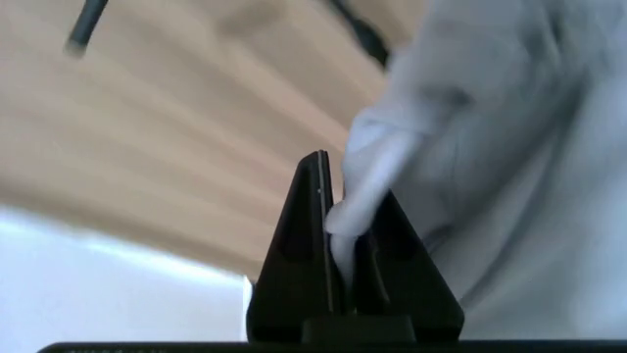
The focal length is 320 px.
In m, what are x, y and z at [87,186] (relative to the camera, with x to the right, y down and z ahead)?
(-0.708, 0.030, 1.001)

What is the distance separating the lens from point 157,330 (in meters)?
1.220

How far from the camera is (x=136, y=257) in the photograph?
1293mm

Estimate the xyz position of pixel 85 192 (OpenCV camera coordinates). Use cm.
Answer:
(-72.9, 4.9, 102.2)

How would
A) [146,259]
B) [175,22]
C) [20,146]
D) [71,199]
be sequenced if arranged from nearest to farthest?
[175,22] → [20,146] → [71,199] → [146,259]

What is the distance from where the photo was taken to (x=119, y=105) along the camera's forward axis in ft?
2.528

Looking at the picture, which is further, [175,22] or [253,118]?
[253,118]

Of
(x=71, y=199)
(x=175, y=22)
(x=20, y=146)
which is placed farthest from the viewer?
(x=71, y=199)

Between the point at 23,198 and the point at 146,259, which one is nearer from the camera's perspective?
the point at 23,198

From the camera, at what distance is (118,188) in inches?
40.21

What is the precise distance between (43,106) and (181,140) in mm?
318

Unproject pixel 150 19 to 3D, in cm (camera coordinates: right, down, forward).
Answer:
(-32.1, -31.7, 63.2)

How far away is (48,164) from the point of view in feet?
2.986

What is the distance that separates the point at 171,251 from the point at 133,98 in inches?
32.49

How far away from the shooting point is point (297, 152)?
98.5 centimetres

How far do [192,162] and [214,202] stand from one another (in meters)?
0.233

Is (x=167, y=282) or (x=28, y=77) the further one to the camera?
(x=167, y=282)

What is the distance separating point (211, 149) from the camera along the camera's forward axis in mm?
927

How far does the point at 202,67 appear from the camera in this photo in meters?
0.733

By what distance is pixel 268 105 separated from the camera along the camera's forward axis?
850 millimetres

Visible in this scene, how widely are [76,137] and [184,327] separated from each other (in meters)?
0.861

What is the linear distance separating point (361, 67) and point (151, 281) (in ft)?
3.795

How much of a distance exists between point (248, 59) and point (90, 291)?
1016 mm
